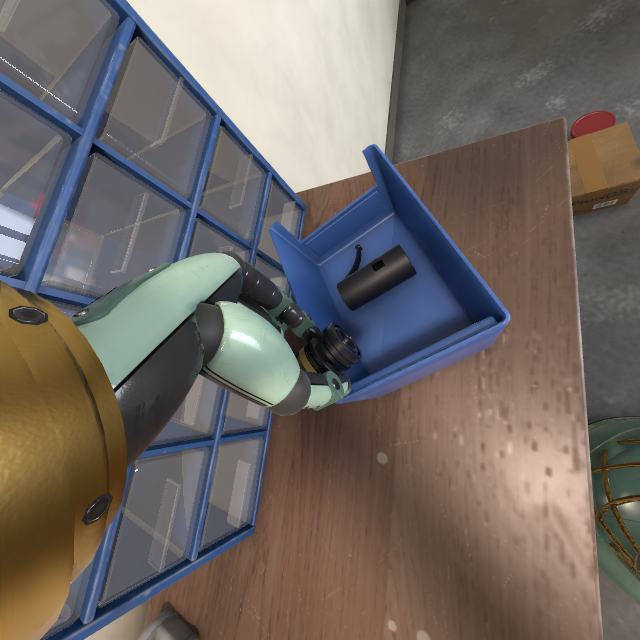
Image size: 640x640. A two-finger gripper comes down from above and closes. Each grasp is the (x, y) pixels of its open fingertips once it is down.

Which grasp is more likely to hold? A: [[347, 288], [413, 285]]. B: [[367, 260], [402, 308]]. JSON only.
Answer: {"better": "B", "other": "slips"}

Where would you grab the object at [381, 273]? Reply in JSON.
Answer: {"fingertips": [[364, 258], [399, 314]]}

